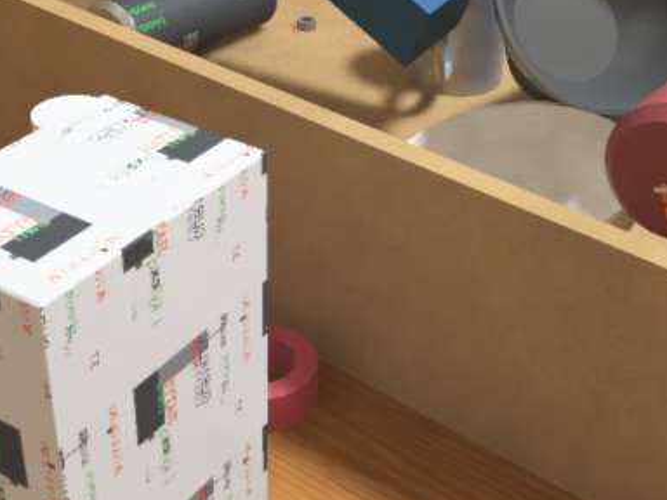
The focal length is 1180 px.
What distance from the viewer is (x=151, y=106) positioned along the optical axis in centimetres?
53.9

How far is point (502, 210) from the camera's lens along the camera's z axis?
0.432m

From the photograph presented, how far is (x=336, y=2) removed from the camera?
0.683 metres

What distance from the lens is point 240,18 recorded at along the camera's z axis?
79.3 centimetres

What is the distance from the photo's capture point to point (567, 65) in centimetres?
60.4

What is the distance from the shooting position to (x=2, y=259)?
1.029ft

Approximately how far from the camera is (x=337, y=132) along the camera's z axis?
470 mm
